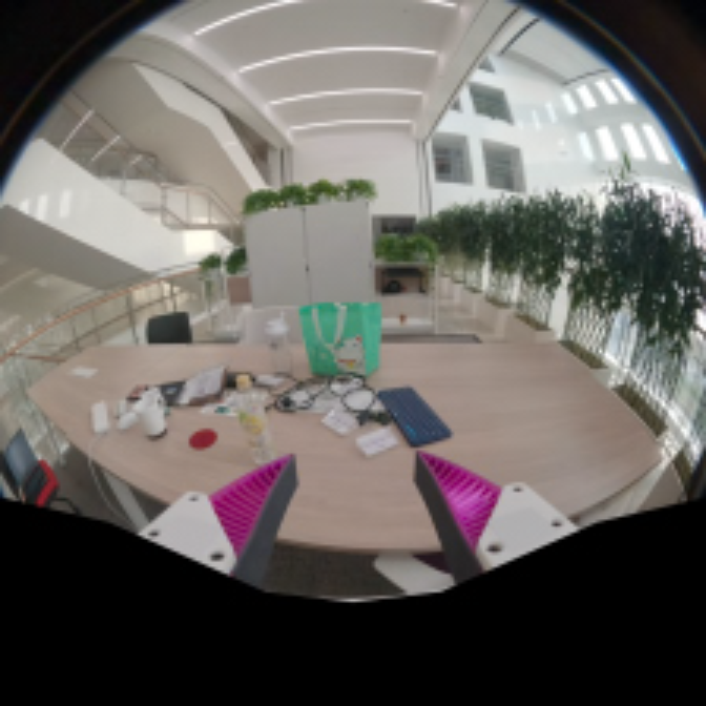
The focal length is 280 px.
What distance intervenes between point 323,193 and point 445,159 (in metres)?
5.743

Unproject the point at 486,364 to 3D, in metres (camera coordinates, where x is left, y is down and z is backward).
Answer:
(-0.540, 0.050, -1.022)

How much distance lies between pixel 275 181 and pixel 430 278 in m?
7.275

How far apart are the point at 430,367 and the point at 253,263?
298.9 centimetres

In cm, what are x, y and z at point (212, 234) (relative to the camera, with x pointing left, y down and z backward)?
(333.5, -277.7, -551.6)

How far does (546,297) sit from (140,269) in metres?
5.693

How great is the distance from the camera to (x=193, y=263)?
4822 mm

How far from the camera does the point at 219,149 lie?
4.686 meters

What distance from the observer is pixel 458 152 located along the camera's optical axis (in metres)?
5.857

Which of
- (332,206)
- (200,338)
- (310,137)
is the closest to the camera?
(332,206)

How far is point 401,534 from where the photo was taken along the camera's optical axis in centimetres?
40.5

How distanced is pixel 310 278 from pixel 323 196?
106.8cm

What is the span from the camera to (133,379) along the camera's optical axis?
1023 millimetres

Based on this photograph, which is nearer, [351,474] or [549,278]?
[351,474]

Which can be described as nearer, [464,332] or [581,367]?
[581,367]

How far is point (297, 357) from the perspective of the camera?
118.2cm

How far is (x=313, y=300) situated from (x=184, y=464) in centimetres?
300.1

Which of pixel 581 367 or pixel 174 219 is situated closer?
pixel 581 367

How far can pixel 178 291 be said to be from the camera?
481.4cm

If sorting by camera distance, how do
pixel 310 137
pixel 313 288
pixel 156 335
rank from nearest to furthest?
1. pixel 156 335
2. pixel 313 288
3. pixel 310 137

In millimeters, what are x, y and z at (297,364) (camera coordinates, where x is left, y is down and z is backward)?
(228, 51, -1126)

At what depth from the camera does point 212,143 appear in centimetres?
440.0

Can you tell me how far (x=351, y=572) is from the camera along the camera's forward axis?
853mm
